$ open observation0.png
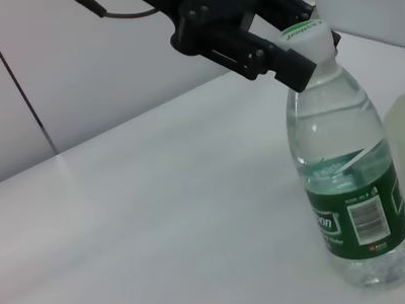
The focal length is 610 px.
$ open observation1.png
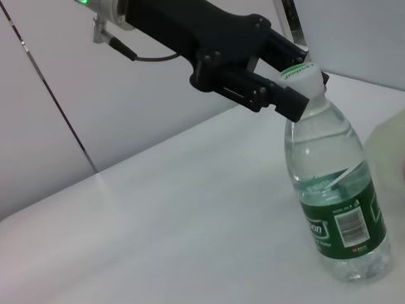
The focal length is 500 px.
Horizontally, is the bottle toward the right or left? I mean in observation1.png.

right

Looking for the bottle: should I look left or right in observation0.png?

right

